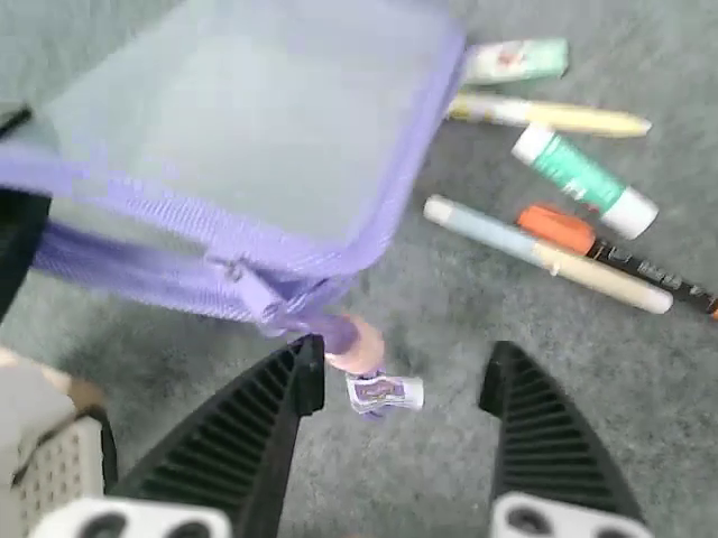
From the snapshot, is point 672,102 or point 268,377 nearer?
point 268,377

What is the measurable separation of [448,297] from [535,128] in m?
0.102

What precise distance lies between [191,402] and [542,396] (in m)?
0.231

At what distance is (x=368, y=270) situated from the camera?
11.16 inches

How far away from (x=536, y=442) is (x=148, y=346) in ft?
0.818

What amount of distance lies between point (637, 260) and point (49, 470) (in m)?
0.333

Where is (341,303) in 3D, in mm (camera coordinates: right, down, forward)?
(-16, 19, 282)

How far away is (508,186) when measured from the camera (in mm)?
282

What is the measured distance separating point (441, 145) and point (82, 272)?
192 mm

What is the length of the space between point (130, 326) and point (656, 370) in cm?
29.0

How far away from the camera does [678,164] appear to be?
10.98 inches

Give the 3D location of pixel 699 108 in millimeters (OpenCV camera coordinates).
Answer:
(182, -89, 279)

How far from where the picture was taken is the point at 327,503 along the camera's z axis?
0.276 meters

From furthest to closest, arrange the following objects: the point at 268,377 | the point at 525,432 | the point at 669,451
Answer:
the point at 669,451, the point at 268,377, the point at 525,432

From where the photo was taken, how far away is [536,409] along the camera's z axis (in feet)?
0.320

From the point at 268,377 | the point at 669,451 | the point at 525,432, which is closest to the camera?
the point at 525,432

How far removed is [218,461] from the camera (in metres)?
0.089

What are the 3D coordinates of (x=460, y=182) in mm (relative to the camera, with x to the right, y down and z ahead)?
(51, -49, 283)

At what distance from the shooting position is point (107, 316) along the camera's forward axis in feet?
0.940

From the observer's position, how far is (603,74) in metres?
0.282

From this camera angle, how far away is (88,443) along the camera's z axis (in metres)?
0.276

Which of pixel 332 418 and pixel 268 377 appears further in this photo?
pixel 332 418
